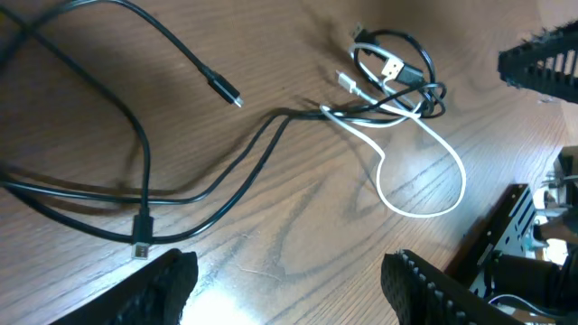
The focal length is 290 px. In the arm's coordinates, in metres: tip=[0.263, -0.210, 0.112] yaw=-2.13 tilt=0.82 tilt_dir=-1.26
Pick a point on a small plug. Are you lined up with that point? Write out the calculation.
Small plug: at (143, 221)
Going straight down, the gripper lands at: (185, 232)
Error right in the image: about -0.029 m
Error up in the image: about 0.008 m
Image right, in the arm's axes = (cos(yaw), sin(yaw)) = (cos(-2.13), sin(-2.13)) = (-0.531, -0.848)
Image up, in the arm's axes = (-sin(yaw), cos(yaw)) = (0.848, -0.531)
Move = error right * image right + error up * image up = -0.029 * (-0.531, -0.848) + 0.008 * (0.848, -0.531) = (0.022, 0.020) m
Goal = tip + move = (0.263, -0.210) + (0.022, 0.020) = (0.285, -0.190) m
Length of the move = sqrt(0.022^2 + 0.020^2) = 0.030 m
Lined up (within 0.02 m)? 0.030 >= 0.02, so no
